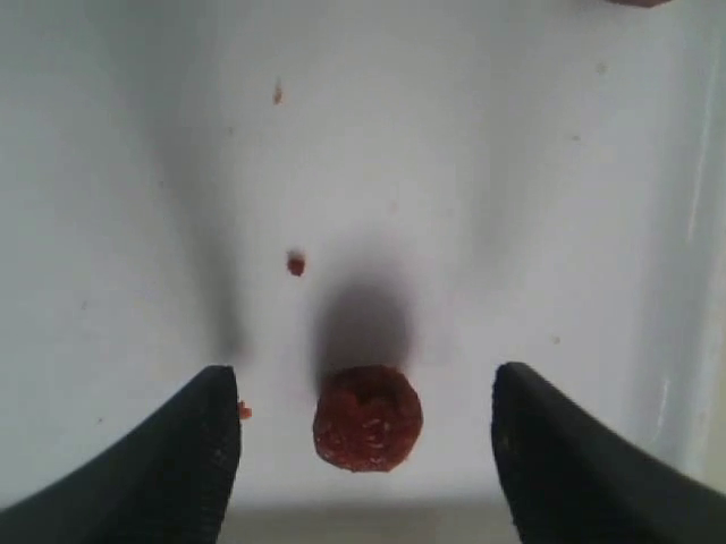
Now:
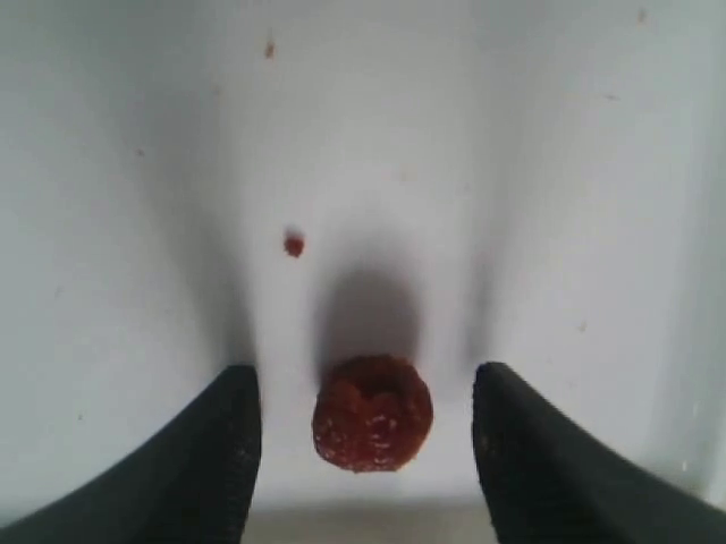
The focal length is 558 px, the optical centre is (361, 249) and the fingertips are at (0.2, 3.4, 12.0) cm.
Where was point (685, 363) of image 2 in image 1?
[648, 368]
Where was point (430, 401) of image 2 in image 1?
[420, 406]
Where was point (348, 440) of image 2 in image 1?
[346, 441]
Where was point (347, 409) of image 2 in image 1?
[346, 413]
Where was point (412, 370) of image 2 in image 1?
[403, 377]
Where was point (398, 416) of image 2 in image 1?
[391, 419]
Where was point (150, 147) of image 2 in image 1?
[169, 178]
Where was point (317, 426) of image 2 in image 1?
[317, 429]
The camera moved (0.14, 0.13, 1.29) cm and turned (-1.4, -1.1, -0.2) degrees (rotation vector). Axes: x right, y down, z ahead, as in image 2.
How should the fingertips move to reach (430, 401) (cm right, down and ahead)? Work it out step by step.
In image 1: (420, 406)
Lens distortion: small
Corrected for the turn = (420, 406) rotated by (1.4, 1.1, 0.2) degrees = (430, 392)
Parallax in y = 392 − 401 = -9 px, too small to triangulate
Estimated depth ≈ 11.8 cm
Right of the camera = (x − centre x) × depth ÷ focal length = (430 − 361) × 11.8 ÷ 558 = 1.5 cm
Down from the camera = (y − centre y) × depth ÷ focal length = (401 − 249) × 11.8 ÷ 558 = 3.2 cm
From the fingertips = (right, down, depth) − fingertips = (1.5, 3.2, 11.8) − (0.2, 3.4, 12.0) = (1.3, -0.2, -0.2) cm
Between the fingers? yes
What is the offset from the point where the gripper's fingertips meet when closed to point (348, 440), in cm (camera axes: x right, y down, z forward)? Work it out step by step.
In image 1: (346, 441)
Lens distortion: small
Corrected for the turn = (346, 441) rotated by (1.4, 1.1, 0.2) degrees = (356, 426)
Parallax in y = 426 − 440 = -14 px
Pixels from centre = 426 − 249 = 177 px
Depth = (focal length × move down − pixels from centre × move ahead) ÷ parallax = (558 × 0.13 − 177 × 1.29) ÷ (-14) = (72.54 − 228.33) ÷ (-14) = -155.79 ÷ (-14) = 11.1 cm
Right of the camera = (x − centre x) × depth ÷ focal length = (348 − 361) × 11.1 ÷ 558 = -0.3 cm
Down from the camera = (y − centre y) × depth ÷ focal length = (440 − 249) × 11.1 ÷ 558 = 3.8 cm
From the fingertips = (right, down, depth) − fingertips = (-0.3, 3.8, 11.1) − (0.2, 3.4, 12.0) = (-0.5, 0.4, -0.9) cm
Between the fingers? yes
